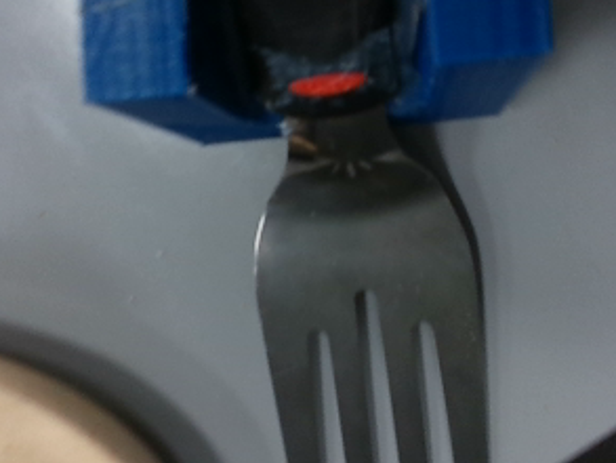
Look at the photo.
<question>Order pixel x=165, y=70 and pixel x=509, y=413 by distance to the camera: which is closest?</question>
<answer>Pixel x=165, y=70.</answer>
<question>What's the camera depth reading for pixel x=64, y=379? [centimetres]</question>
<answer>14.0 cm.</answer>
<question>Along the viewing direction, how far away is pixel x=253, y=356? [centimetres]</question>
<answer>13.4 cm.</answer>
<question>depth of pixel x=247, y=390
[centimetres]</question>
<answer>13.7 cm.</answer>
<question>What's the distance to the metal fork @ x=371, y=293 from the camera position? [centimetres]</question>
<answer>12.1 cm.</answer>
